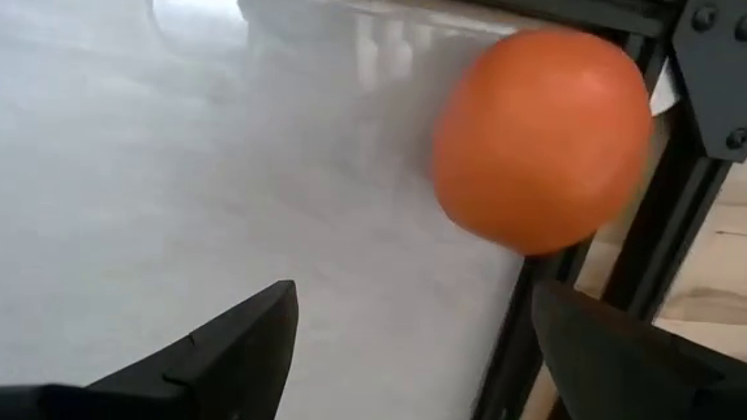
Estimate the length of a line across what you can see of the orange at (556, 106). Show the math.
True span ≈ 7.2 cm
Edges: (499, 242), (588, 33)
Apparent span = √((588 - 499)² + (242 - 33)²) = 227 px
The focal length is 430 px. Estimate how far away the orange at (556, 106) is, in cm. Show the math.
Depth = focal length · true span / apparent span = 430 · 7.2 / 227 = 13.6 cm
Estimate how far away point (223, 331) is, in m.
0.08
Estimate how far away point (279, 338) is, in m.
0.09
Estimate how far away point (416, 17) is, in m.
0.17
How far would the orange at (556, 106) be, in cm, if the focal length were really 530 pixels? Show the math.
Depth = focal length · true span / apparent span = 530 · 7.2 / 227 = 16.8 cm
